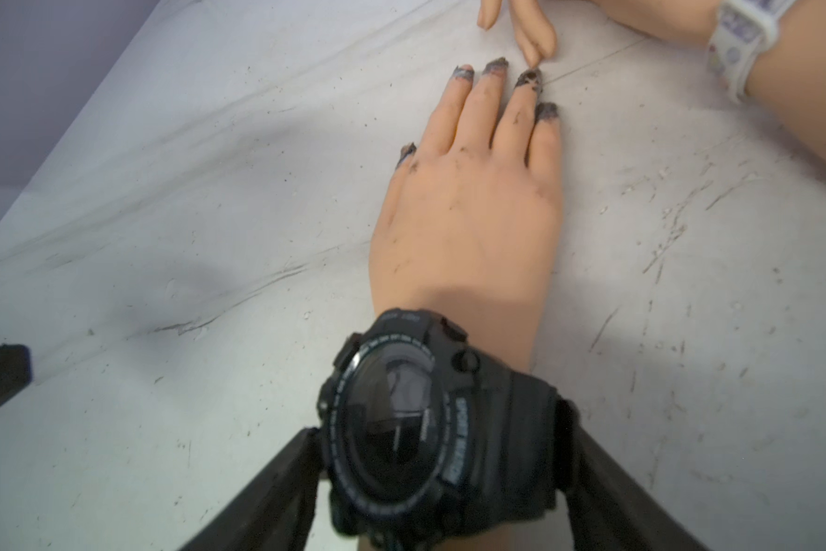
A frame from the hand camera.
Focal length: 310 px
<question>After rotating this photo by 180 degrees, is the black watch at (437, 435) to the right or left of the white-strapped watch at (751, 11)?</question>
<answer>Right</answer>
<question>Sliding the white-strapped watch at (751, 11) straight sideways out of the frame, which way is the shorter trip, left or right?</question>
<answer>Right</answer>
<question>Printing this photo line by line beginning at the top, would the white-strapped watch at (751, 11) start printing earlier than the black watch at (437, 435)?</question>
<answer>Yes</answer>
